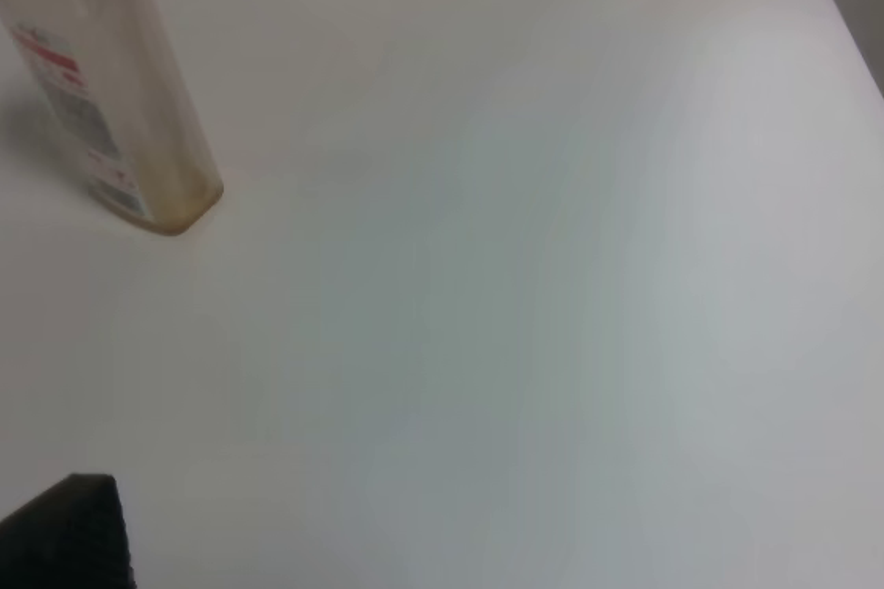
(1) Tell the distance of the fingers tips to the bottle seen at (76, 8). [centimeters] Number only.
Solution: 29.0
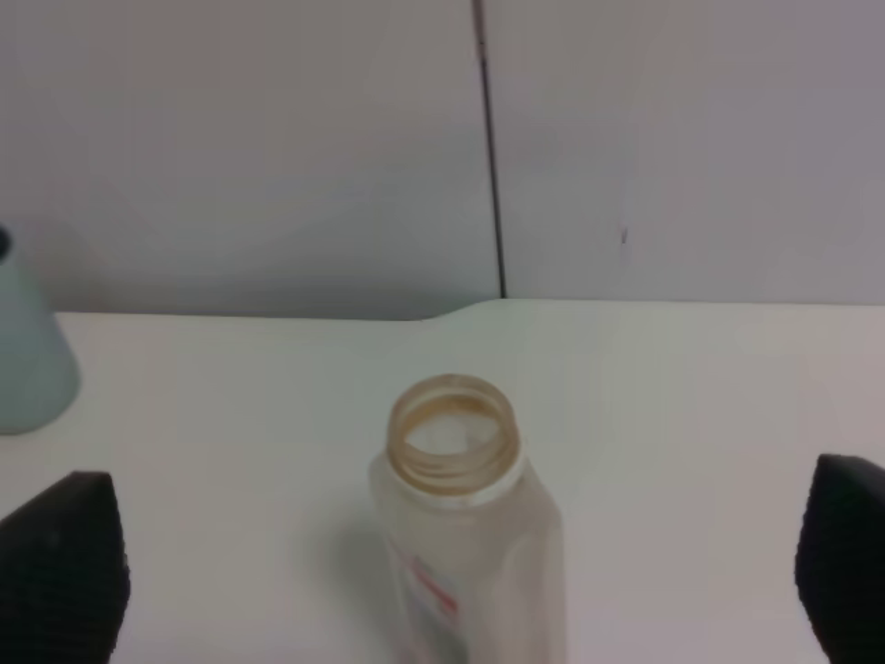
(2) Tell the distance of the fingers tips to the bottle seen at (472, 522). [centimeters] Number only.
Solution: 10.7
